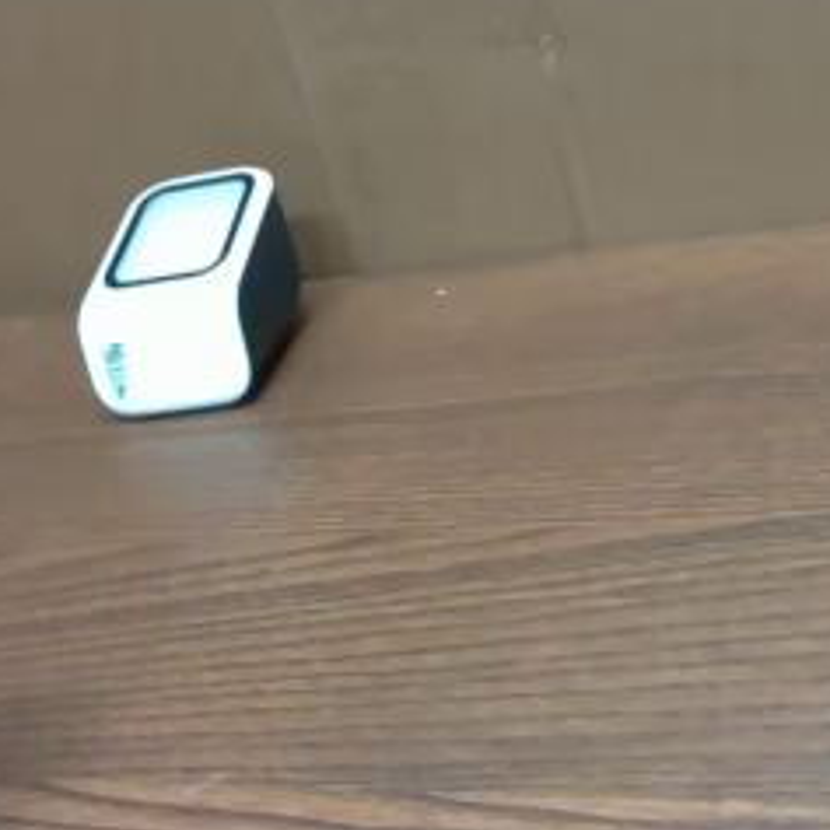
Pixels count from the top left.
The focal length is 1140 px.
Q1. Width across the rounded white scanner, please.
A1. 118 mm

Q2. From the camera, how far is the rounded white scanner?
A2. 565 mm

